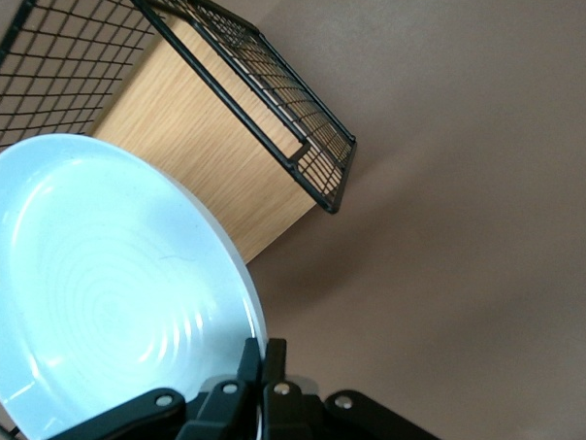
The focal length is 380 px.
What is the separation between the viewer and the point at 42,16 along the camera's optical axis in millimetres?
177

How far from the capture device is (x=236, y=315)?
0.162 meters

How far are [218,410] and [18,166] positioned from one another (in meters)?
0.137

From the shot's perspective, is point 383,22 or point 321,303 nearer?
point 383,22

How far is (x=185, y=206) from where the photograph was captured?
152mm

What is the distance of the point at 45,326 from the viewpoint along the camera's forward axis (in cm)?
20.2

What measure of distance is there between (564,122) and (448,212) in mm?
130

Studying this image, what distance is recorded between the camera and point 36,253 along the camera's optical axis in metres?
0.190

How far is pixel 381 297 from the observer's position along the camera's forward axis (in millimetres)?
441

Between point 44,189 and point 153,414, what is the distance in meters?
0.126

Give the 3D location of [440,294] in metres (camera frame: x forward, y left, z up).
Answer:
(0.426, -0.169, -0.085)

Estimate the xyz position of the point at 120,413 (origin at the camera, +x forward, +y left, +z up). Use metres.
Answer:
(0.104, 0.049, -0.055)

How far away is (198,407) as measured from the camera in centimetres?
11.4

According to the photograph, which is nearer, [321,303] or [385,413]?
[385,413]

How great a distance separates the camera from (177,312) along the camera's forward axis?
0.177m

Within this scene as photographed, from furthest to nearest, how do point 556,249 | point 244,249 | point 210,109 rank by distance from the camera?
point 556,249
point 244,249
point 210,109

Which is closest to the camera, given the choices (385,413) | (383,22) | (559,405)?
(385,413)

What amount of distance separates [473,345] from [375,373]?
0.123 metres

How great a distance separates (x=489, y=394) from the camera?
454mm

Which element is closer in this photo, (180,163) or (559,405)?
(180,163)

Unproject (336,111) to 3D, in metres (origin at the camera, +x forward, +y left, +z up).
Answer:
(0.387, -0.044, 0.112)

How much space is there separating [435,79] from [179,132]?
24.9 cm

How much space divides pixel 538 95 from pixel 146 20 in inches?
13.50
